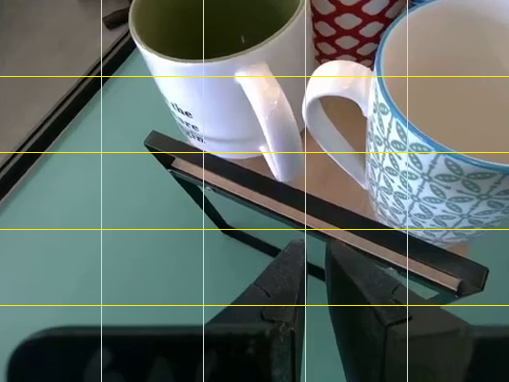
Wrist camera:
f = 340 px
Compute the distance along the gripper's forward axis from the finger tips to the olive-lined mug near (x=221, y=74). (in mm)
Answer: 76 mm
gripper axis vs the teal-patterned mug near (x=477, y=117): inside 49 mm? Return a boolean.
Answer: False
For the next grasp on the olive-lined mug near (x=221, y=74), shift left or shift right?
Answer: Left
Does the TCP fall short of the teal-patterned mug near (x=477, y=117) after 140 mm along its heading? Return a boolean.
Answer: False
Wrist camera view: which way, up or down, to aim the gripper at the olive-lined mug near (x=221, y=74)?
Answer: Up
